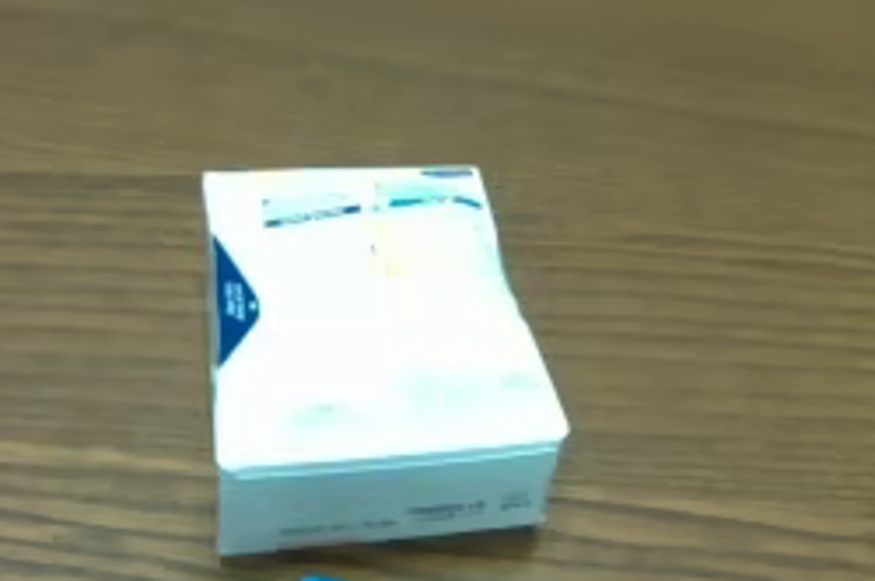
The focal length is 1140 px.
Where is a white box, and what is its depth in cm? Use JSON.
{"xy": [386, 411], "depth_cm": 26.0}
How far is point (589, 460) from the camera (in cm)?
30.9
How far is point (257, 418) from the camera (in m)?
0.252
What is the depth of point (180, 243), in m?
0.350
